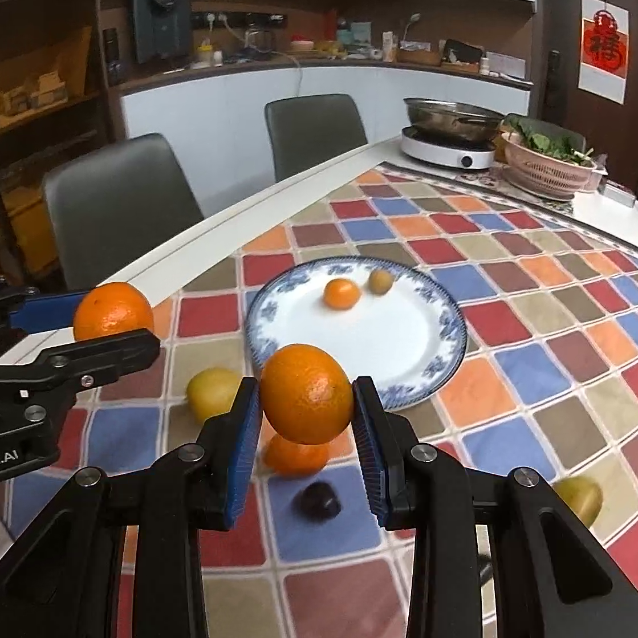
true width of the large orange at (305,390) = 0.029 meters
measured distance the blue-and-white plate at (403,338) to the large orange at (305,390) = 0.249 meters
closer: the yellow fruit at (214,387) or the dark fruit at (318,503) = The dark fruit
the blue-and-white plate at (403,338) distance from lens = 0.332 meters
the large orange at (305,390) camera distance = 0.101 meters
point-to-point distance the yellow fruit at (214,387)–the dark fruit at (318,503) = 0.110 meters
